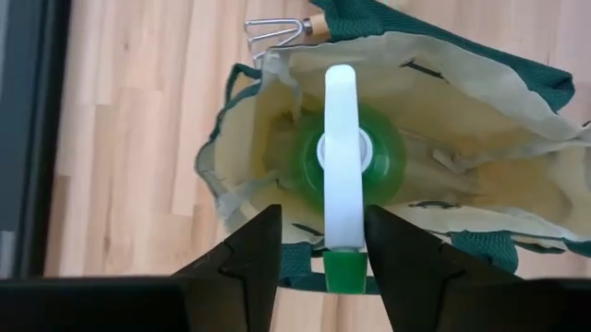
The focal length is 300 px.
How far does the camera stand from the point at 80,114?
0.31 metres

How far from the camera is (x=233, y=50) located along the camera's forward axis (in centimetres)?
29.5

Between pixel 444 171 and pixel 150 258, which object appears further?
pixel 150 258

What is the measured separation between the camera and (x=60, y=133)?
309mm

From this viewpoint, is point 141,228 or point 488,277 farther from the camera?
point 141,228

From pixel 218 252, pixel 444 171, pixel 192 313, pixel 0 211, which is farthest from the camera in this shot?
pixel 0 211

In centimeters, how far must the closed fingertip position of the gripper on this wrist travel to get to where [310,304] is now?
21.2

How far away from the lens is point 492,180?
237 millimetres

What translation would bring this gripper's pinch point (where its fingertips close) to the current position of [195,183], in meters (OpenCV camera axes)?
(-0.113, -0.004, 0.188)

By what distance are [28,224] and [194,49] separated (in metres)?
0.24

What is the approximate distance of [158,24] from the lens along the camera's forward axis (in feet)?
0.99

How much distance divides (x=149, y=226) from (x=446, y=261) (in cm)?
30.3

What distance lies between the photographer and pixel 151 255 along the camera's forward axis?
0.30m

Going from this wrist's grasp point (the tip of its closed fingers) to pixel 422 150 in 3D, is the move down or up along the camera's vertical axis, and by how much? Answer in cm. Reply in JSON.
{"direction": "up", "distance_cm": 3.5}

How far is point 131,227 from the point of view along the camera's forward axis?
303 millimetres

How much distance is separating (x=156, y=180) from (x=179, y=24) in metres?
0.16

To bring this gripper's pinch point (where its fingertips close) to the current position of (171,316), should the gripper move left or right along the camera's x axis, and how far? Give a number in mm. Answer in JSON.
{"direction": "left", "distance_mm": 26}

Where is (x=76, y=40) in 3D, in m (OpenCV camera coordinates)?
(-0.231, -0.134, 0.308)

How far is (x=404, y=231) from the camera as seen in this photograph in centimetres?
8.1

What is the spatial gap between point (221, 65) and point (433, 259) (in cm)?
28.2

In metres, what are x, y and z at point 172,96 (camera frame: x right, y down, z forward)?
(-0.127, -0.073, 0.300)

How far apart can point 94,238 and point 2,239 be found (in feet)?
0.28

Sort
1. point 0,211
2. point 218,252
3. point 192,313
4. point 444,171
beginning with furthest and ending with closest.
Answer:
1. point 0,211
2. point 444,171
3. point 218,252
4. point 192,313

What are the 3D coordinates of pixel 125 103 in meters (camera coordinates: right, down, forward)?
(-0.177, -0.067, 0.304)

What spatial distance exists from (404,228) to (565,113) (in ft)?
0.95

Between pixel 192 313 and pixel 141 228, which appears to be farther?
pixel 141 228

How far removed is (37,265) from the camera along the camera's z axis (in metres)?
0.30
